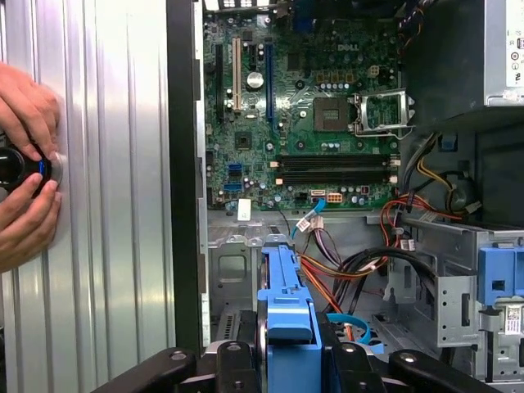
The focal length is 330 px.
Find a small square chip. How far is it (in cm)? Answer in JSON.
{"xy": [330, 110], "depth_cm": 40.4}
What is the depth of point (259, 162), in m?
0.405
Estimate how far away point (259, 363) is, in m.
0.114
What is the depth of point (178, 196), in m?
0.249
